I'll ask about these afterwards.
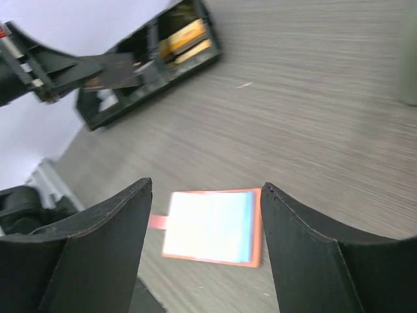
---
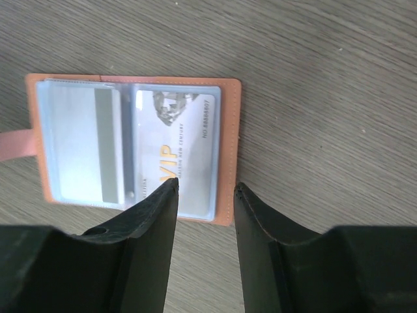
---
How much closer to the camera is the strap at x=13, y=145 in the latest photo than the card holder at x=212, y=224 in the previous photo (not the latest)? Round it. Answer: 16 cm
